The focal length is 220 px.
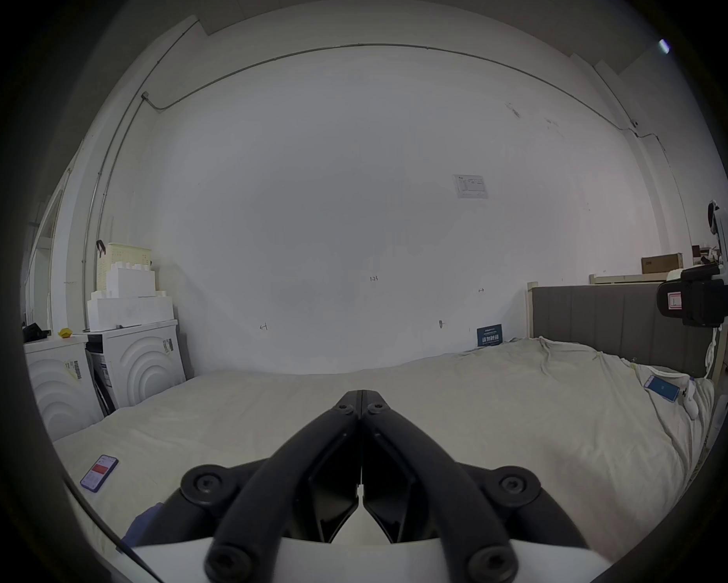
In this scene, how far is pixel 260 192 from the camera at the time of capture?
3.832 ft

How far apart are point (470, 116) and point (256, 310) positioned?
198.1 centimetres

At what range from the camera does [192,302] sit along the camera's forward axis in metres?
1.162

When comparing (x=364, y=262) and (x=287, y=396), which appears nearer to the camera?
(x=287, y=396)

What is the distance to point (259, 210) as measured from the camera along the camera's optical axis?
1167 mm

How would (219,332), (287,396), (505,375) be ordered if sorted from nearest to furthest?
1. (505,375)
2. (287,396)
3. (219,332)

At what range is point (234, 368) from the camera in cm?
114.2

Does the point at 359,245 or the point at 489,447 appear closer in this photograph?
the point at 489,447

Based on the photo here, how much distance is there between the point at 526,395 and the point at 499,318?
0.720 m

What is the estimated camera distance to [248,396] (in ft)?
2.571

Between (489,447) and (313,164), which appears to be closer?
(489,447)

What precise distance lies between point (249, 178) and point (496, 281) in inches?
64.79

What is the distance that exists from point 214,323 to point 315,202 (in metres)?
0.948

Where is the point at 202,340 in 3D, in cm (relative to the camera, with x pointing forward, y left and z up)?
(115.8, 103.9, -30.9)

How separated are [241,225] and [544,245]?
1.961m

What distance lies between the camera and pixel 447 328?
115.9 centimetres

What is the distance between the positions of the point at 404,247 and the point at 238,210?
3.366 feet

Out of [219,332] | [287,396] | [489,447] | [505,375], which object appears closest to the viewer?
[489,447]

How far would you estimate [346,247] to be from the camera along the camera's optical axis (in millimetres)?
1166

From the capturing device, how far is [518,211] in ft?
3.843

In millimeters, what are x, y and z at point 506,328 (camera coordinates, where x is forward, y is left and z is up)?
(1158, -869, -223)

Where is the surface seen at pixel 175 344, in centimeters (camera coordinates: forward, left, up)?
(100.1, 114.7, -32.0)

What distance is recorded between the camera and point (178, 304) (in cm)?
116.2
